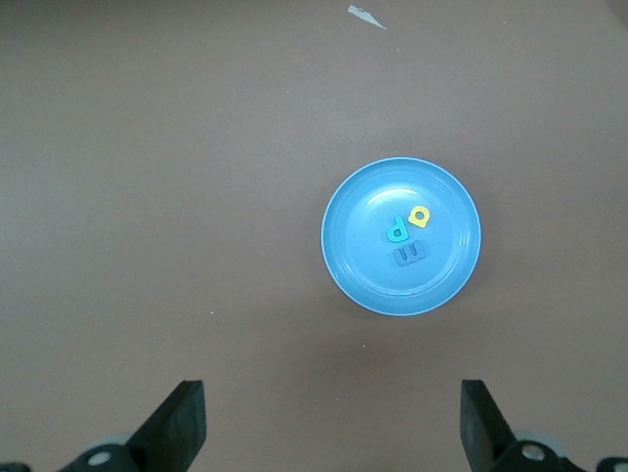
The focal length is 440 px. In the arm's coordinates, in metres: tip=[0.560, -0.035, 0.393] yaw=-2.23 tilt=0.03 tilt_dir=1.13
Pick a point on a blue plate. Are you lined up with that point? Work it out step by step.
Blue plate: pixel (401, 221)
Spot straight below the gripper: (361, 245)
Offset right in the picture ~ 0.051 m
Offset up in the picture ~ 0.031 m
Picture right, in the arm's axes = (cos(yaw), sin(yaw)) = (cos(-2.23), sin(-2.23)) = (-0.612, -0.790)
Picture up, in the arm's axes = (-sin(yaw), cos(yaw)) = (0.790, -0.612)
Move = offset right * picture right + offset up * picture up = 0.051 * (-0.612, -0.790) + 0.031 * (0.790, -0.612) = (-0.007, -0.059) m
Target = tip + move = (0.560, -0.035) + (-0.007, -0.059) = (0.553, -0.094) m
Distance to move = sqrt((-0.007)**2 + (-0.059)**2) = 0.059 m
Lined up (within 0.02 m)? 0.059 >= 0.02, so no
